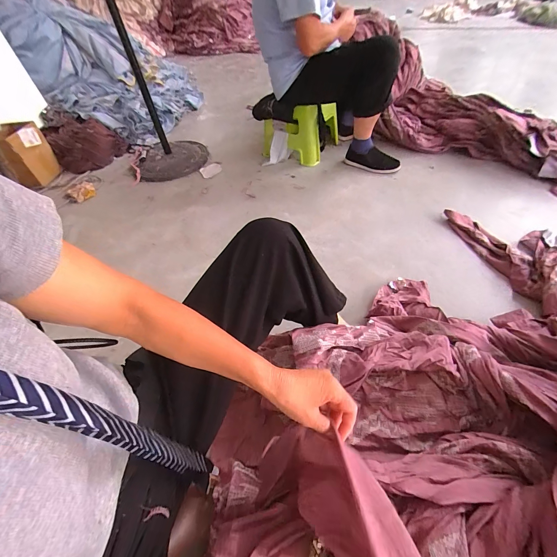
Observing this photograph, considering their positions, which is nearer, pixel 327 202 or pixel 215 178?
pixel 327 202

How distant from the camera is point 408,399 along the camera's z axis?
517 millimetres

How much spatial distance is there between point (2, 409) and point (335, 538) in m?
0.34

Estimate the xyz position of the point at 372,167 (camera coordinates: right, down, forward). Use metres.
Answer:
(0.425, -0.501, 1.285)

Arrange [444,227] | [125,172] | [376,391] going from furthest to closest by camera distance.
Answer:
[125,172], [444,227], [376,391]

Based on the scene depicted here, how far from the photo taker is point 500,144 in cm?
120.1

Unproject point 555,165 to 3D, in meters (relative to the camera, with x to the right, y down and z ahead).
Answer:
(1.074, -0.438, 1.101)

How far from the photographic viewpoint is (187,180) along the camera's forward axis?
1.33 metres

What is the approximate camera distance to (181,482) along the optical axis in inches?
14.37

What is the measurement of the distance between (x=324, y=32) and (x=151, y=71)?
4.647 feet

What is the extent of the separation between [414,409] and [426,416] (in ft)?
0.07

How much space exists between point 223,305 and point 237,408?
32.7 centimetres

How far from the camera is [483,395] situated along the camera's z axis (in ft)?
1.60

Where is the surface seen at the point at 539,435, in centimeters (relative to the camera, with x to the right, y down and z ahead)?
(40.9, 24.6, 44.4)

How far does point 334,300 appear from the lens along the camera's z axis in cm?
57.0

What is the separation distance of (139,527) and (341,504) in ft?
0.71

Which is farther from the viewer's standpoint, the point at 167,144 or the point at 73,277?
the point at 167,144

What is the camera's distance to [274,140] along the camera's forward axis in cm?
139.9

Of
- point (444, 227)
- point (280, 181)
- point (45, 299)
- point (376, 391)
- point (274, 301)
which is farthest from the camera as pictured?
point (280, 181)

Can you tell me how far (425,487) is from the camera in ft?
1.28

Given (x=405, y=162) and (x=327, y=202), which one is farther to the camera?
(x=405, y=162)

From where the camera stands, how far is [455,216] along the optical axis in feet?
3.31

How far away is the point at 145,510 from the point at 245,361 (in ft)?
0.57
